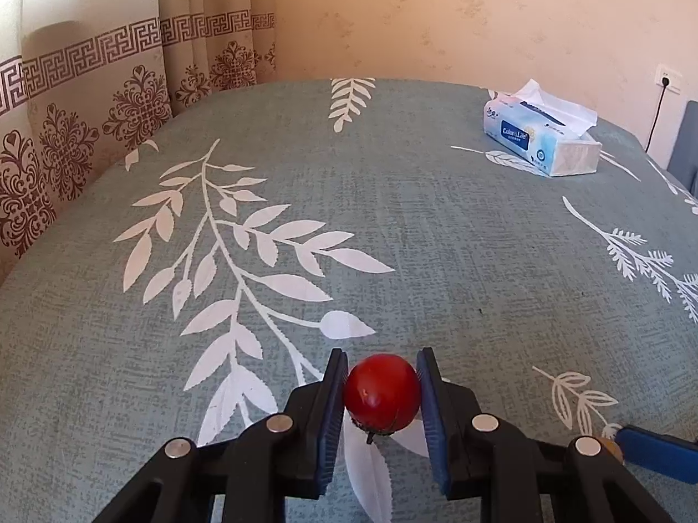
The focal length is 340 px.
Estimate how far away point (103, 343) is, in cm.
14.6
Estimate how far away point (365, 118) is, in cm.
38.6
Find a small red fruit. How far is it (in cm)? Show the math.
Location: (380, 396)
Opposite edges: (348, 411), (416, 377)
Span in pixels = √((416 - 348)² + (411 - 377)²) = 76 px
True span ≈ 2.5 cm
Depth = focal length · true span / span in pixels = 340 · 2.5 / 76 = 11.2 cm
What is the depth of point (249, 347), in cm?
16.3
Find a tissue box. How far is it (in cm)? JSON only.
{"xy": [522, 127], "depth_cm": 32.6}
